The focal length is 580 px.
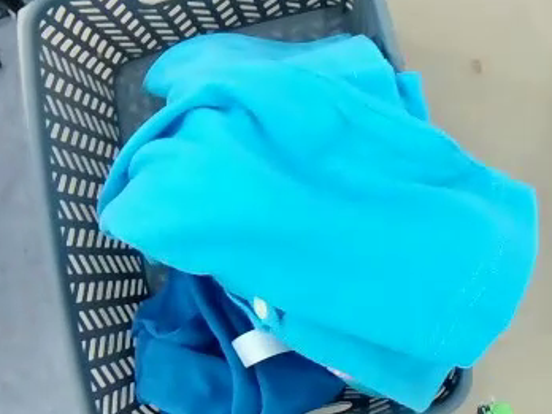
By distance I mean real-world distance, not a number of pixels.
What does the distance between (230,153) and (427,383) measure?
0.14 m

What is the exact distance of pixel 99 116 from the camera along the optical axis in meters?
0.42

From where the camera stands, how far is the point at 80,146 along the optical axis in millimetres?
382

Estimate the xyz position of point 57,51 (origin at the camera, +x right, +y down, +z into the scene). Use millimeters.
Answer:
(-153, -110, 372)

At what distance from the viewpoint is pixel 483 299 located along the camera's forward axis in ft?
0.78

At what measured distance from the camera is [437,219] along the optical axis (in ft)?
0.81

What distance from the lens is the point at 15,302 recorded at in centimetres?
142.4

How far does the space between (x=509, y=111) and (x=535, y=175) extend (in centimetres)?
5.2

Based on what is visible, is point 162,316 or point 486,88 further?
point 486,88

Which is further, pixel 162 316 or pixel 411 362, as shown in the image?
pixel 162 316

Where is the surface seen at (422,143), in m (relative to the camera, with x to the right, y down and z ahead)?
(0.069, -0.031, 0.264)

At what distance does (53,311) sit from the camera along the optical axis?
139.9 centimetres

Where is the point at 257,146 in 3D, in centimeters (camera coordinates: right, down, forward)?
(-0.9, -2.8, 26.7)

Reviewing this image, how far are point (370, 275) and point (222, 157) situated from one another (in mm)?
86

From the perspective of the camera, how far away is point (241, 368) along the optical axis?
29.4 cm

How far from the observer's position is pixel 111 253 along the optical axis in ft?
1.30

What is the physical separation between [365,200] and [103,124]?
0.25m

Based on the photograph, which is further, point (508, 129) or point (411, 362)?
point (508, 129)

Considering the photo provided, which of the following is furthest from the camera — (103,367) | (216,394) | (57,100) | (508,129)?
(508,129)

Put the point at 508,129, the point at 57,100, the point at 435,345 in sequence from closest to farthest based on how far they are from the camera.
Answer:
the point at 435,345 → the point at 57,100 → the point at 508,129

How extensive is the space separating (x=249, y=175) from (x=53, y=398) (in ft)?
4.46

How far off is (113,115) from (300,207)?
0.25 metres

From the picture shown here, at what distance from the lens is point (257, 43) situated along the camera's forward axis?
362 mm
